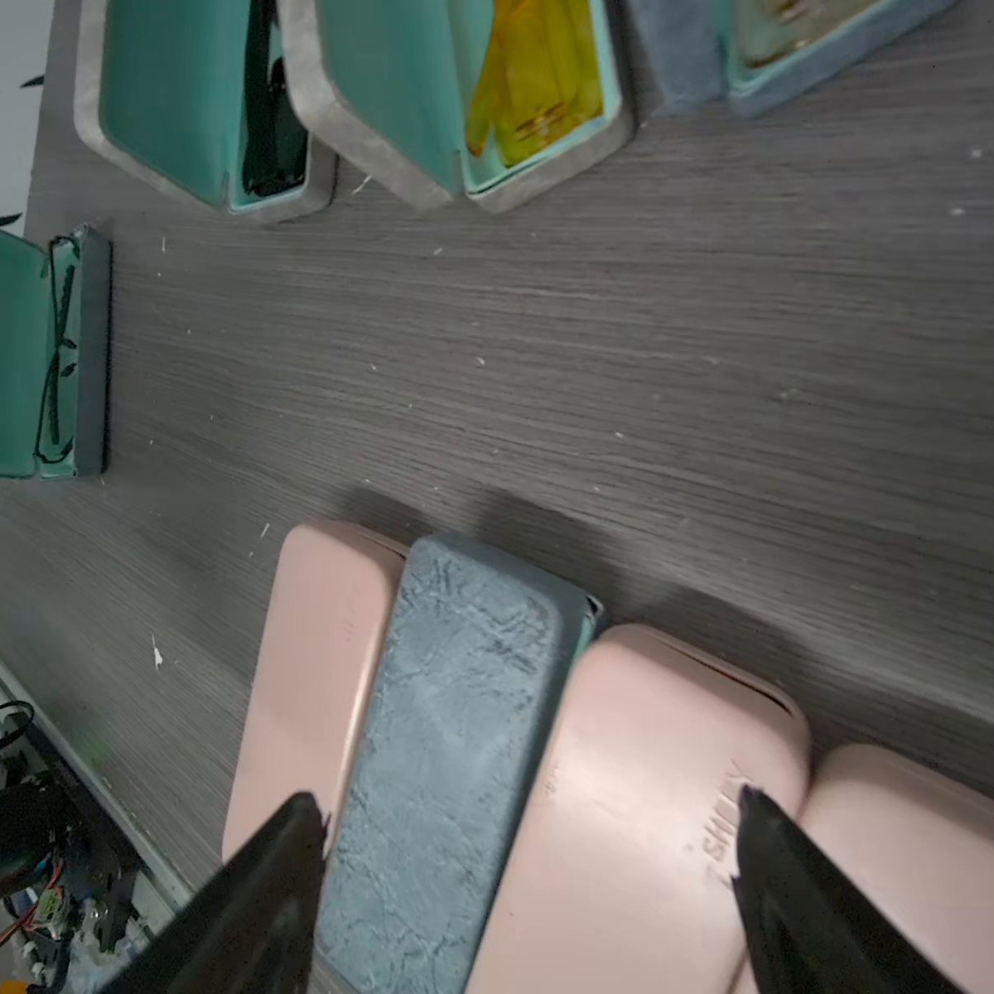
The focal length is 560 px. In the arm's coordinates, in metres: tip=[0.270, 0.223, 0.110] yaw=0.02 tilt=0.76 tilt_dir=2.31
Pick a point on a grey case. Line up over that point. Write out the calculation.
Grey case: pixel (488, 633)
Going straight down, the gripper lands at: (681, 718)
Gap right in the image ~ -0.065 m
Gap up in the image ~ 0.017 m
Image right, in the arm's axes = (cos(yaw), sin(yaw)) = (cos(0.02), sin(0.02)) = (1.000, 0.020)
Image up, in the arm's axes = (-sin(yaw), cos(yaw)) = (-0.020, 1.000)
Move = gap right * image right + gap up * image up = -0.065 * (1.000, 0.020) + 0.017 * (-0.020, 1.000) = (-0.065, 0.016) m
New position = tip + move = (0.270, 0.223) + (-0.065, 0.016) = (0.205, 0.239) m
Distance to move = sqrt((-0.065)**2 + 0.016**2) = 0.067 m
Lined up before the move (within 0.02 m)? 0.067 >= 0.02, so no
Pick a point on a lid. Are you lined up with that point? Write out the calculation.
Lid: pixel (615, 913)
Going straight down, the gripper lands at: (681, 718)
Gap right in the image ~ -0.021 m
Gap up in the image ~ -0.055 m
Image right, in the arm's axes = (cos(yaw), sin(yaw)) = (cos(0.02), sin(0.02)) = (1.000, 0.020)
Image up, in the arm's axes = (-sin(yaw), cos(yaw)) = (-0.020, 1.000)
Move = gap right * image right + gap up * image up = -0.021 * (1.000, 0.020) + (-0.055) * (-0.020, 1.000) = (-0.020, -0.055) m
New position = tip + move = (0.270, 0.223) + (-0.020, -0.055) = (0.250, 0.168) m
Distance to move = sqrt((-0.020)**2 + (-0.055)**2) = 0.059 m
Lined up (within 0.02 m)? 0.059 >= 0.02, so no
